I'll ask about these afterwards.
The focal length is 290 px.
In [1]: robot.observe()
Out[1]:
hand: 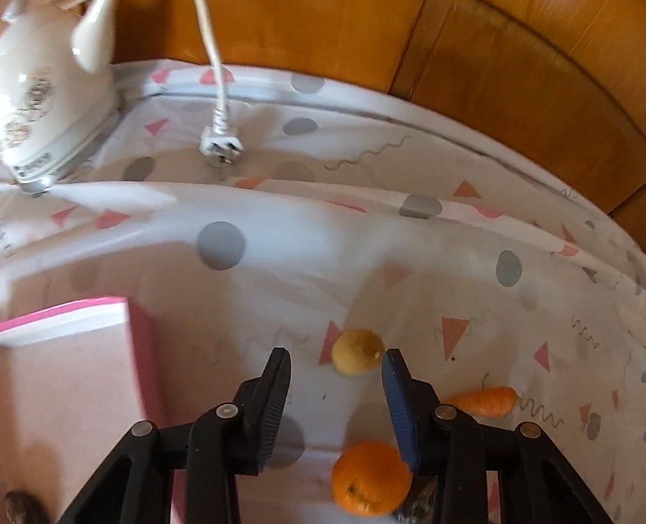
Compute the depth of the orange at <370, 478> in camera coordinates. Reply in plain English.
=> The photo places the orange at <370, 478> at a depth of 10.3 cm.
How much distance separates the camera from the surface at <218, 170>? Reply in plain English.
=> The surface at <218, 170> lies at roughly 20.5 cm from the camera.
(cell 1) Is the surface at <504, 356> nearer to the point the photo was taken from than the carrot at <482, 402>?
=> no
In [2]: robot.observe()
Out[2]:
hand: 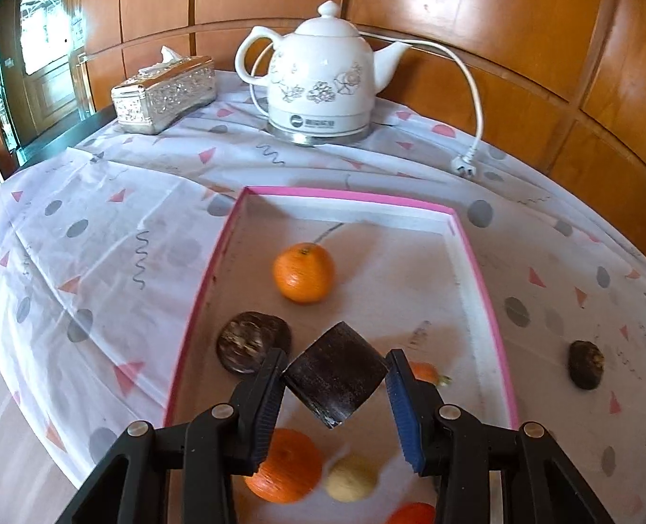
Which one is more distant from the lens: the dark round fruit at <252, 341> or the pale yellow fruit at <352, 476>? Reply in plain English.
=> Of the dark round fruit at <252, 341> and the pale yellow fruit at <352, 476>, the more remote from the camera is the dark round fruit.
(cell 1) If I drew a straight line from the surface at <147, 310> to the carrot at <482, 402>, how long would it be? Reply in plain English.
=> Taking depth into account, the surface at <147, 310> and the carrot at <482, 402> are 21.5 cm apart.
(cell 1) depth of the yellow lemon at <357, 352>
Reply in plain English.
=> The camera is separated from the yellow lemon at <357, 352> by 14.3 cm.
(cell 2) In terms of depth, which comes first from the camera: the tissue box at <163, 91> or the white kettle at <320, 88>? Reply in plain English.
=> Comparing the tissue box at <163, 91> with the white kettle at <320, 88>, the nearer to the camera is the white kettle.
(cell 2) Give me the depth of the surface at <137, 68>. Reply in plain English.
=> Relative to the camera, the surface at <137, 68> sits at a depth of 59.8 cm.
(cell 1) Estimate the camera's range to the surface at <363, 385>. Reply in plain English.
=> The camera sees the surface at <363, 385> at a depth of 15.5 cm.
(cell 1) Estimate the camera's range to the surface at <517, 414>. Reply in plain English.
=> The distance from the camera to the surface at <517, 414> is 16.2 cm.
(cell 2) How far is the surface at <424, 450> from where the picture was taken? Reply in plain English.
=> The distance from the camera to the surface at <424, 450> is 6.0 cm.
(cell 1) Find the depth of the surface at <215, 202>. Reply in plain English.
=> The range from the camera to the surface at <215, 202> is 16.1 cm.
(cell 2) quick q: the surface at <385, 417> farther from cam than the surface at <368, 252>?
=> no
